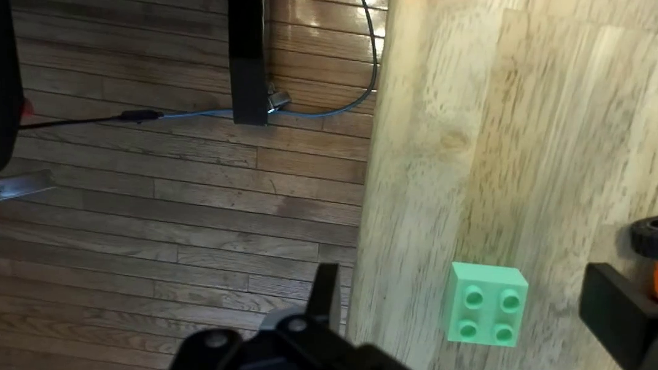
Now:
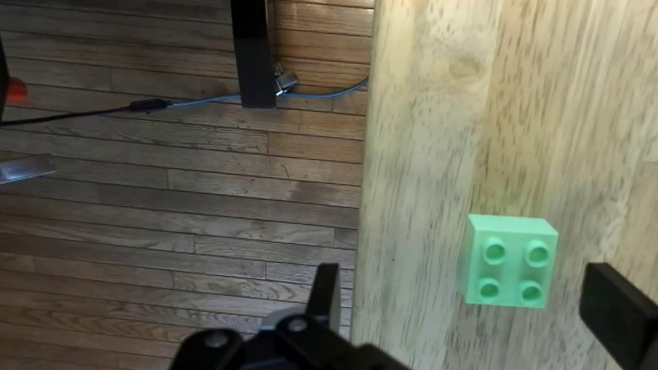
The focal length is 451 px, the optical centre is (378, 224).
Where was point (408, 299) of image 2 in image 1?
[396, 334]
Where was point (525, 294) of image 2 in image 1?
[499, 335]
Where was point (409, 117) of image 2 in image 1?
[404, 178]
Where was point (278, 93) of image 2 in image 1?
[270, 110]
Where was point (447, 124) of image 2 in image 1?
[437, 185]
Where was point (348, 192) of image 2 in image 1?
[333, 209]
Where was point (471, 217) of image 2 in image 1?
[454, 265]
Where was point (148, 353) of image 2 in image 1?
[124, 362]
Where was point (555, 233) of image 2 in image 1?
[525, 283]
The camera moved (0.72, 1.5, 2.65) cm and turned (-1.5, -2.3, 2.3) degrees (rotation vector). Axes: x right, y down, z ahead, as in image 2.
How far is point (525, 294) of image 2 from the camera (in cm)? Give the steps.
Same point in image 1: (499, 335)
Lens distortion: small
Without the rotation = (499, 335) rotated by (1.5, 2.3, -2.3) degrees = (522, 318)
Disparity in y = 318 - 294 = 24 px
Pixels from centre = 318 - 224 = 94 px
Depth = (focal length * move down - pixels from centre * move ahead) / disparity = (451 * 1.5 - 94 * 2.65) / 24 = (676.5 - 249.1) / 24 = 427.4 / 24 = 17.8 cm
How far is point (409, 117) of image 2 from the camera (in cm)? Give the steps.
Same point in image 1: (404, 178)
Lens distortion: small
Without the rotation = (404, 178) rotated by (1.5, 2.3, -2.3) degrees = (420, 164)
Disparity in y = 164 - 117 = 47 px
Pixels from centre = 164 - 224 = -60 px
Depth = (focal length * move down - pixels from centre * move ahead) / disparity = (451 * 1.5 - (-60) * 2.65) / 47 = (676.5 - (-159)) / 47 = 835.5 / 47 = 17.8 cm
